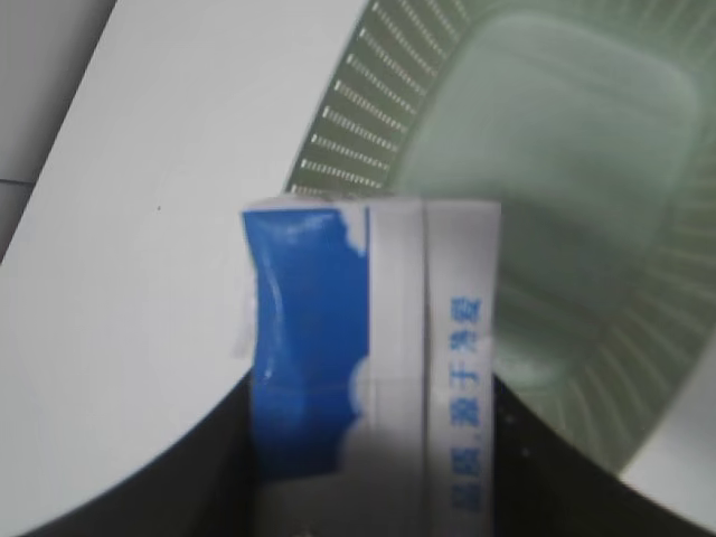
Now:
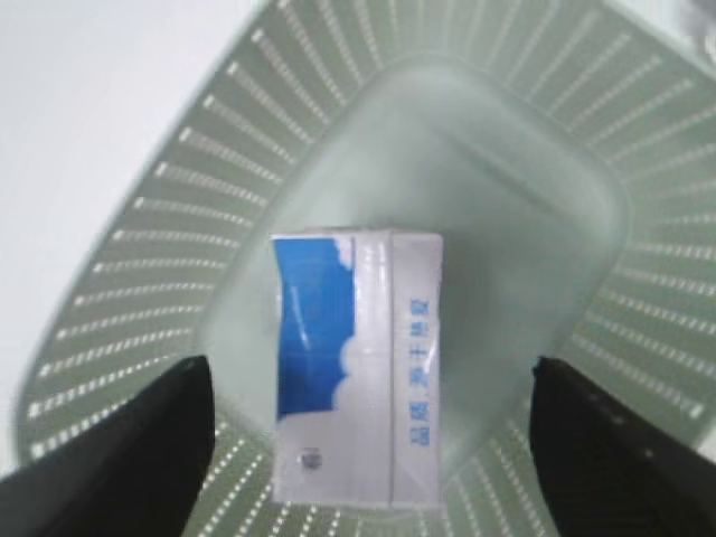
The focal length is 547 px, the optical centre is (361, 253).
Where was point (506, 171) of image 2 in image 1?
[559, 80]
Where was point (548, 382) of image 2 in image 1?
on the gripper
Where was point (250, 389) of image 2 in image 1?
hidden
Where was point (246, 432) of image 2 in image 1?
hidden
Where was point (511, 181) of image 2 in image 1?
[568, 89]
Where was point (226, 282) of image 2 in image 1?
hidden
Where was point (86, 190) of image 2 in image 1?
[188, 216]
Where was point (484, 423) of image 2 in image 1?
[603, 346]
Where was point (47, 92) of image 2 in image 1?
[143, 143]
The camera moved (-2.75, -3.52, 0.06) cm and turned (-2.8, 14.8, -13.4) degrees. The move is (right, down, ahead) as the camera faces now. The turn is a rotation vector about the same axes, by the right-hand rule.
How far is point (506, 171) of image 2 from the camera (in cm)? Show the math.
In image 1: (559, 80)
Lens distortion: small
Corrected for the turn = (559, 80) rotated by (2.8, -14.8, 13.4) degrees = (448, 95)
Parallax in y = 95 − 171 = -76 px
Pixels from centre = 95 − 253 = -158 px
Depth = (focal length × move down − pixels from centre × move ahead) ÷ parallax = (547 × (-3.52) − (-158) × 0.06) ÷ (-76) = (-1925.44 − (-9.48)) ÷ (-76) = -1915.96 ÷ (-76) = 25.2 cm
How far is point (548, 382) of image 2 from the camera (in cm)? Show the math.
In image 1: it moves with the camera, so can't triangulate
Depth ≈ 10.8 cm
